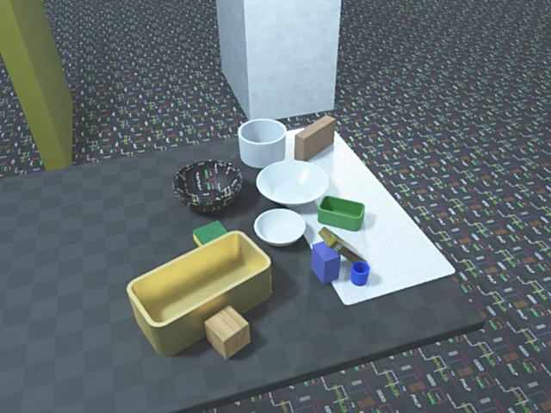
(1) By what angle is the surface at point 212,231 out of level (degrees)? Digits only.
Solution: 0
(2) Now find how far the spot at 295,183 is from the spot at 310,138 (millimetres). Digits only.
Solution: 133
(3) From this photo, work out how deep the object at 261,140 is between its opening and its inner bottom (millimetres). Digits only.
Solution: 70
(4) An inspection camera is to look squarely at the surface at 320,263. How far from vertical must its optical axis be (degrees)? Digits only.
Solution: 89
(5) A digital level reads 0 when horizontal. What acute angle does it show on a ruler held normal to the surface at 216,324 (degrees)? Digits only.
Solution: 89
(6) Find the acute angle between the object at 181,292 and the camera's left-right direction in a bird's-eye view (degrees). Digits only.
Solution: 37
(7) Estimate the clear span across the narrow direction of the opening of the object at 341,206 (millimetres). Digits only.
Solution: 50
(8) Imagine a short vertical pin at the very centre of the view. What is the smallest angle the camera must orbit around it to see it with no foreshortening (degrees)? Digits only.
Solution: 40
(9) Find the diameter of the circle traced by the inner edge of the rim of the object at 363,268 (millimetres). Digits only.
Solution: 30
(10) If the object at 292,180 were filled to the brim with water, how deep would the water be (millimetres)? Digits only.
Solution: 38
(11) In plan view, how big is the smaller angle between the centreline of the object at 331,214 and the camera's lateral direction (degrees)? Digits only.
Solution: 21
